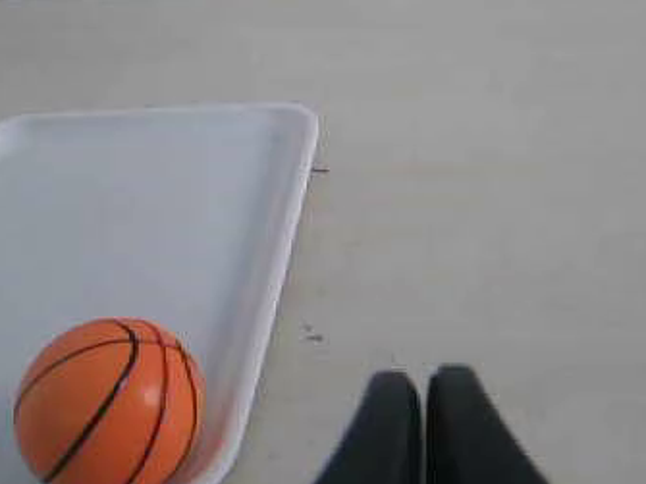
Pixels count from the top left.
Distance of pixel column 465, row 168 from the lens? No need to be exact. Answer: 474 millimetres from the camera.
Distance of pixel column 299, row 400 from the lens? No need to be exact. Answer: 367 millimetres from the camera.
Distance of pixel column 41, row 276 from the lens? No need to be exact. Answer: 446 millimetres from the camera.
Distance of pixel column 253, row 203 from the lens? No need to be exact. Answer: 472 millimetres from the camera.
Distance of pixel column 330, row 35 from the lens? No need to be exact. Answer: 611 millimetres from the camera.
